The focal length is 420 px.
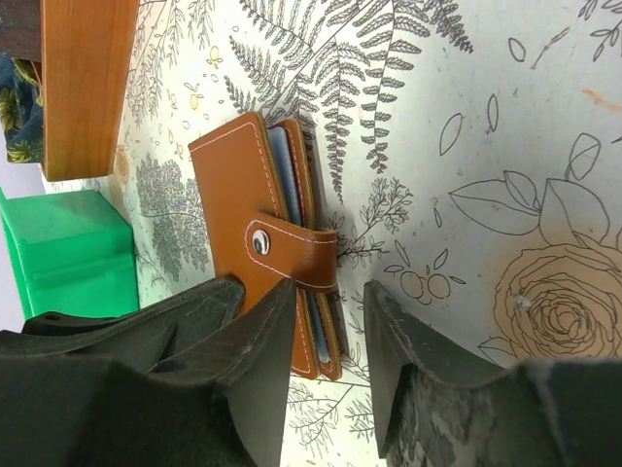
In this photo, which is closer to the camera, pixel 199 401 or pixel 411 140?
pixel 199 401

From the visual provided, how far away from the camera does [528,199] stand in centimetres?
10.3

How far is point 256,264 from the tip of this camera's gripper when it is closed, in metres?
0.045

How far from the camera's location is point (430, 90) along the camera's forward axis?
118 mm

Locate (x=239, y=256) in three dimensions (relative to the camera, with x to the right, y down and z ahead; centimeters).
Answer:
(-3.2, 1.0, 19.2)

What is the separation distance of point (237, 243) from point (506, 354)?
0.119m

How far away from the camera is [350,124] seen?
14.5 centimetres

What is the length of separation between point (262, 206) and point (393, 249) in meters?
0.056

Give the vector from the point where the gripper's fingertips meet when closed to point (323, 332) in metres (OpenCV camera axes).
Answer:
(-0.002, 0.019, 0.016)

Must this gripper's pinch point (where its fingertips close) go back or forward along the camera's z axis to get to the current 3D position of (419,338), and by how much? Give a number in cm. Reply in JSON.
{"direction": "back", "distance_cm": 5.9}

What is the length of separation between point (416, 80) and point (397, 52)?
1.1cm

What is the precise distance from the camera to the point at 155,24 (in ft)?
0.810

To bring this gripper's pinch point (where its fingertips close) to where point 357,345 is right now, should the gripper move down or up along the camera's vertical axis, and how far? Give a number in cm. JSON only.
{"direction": "down", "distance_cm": 2.4}

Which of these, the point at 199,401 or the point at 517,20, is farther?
the point at 517,20

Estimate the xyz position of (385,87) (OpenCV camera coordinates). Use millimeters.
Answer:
(23, -46, 130)

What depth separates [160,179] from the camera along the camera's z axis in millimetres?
289

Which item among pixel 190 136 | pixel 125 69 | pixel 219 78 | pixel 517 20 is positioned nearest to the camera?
pixel 517 20

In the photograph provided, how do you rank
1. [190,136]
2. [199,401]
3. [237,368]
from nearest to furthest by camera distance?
[199,401] → [237,368] → [190,136]

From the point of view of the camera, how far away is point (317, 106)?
15.6cm

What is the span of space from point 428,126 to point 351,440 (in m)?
0.137

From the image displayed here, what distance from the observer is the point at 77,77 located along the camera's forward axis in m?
0.278

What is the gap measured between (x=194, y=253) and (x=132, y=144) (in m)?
0.108

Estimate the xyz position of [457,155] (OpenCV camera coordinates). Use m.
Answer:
(0.041, -0.022, 0.116)

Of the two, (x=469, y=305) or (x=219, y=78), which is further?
(x=219, y=78)

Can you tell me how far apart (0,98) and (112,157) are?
0.095 m

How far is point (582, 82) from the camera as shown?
89mm

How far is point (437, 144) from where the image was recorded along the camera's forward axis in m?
0.120
